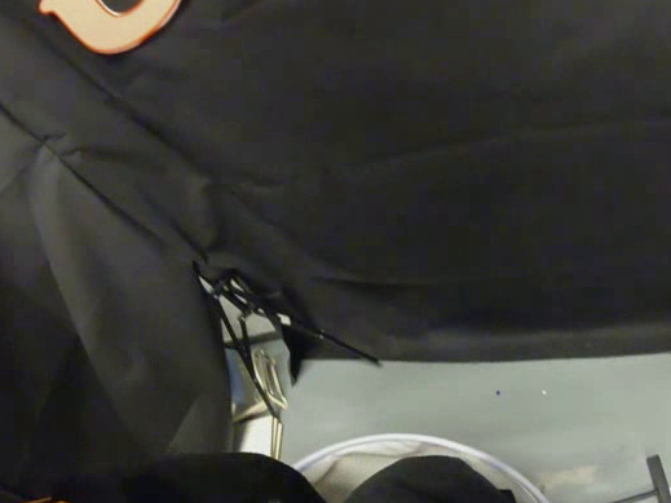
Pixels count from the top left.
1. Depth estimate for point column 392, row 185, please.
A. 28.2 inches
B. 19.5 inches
A.
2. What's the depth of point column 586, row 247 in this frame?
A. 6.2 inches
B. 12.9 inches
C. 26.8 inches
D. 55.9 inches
C.
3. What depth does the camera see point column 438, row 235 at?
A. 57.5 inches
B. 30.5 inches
B.
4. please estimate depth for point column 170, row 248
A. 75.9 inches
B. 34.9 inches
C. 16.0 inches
B.
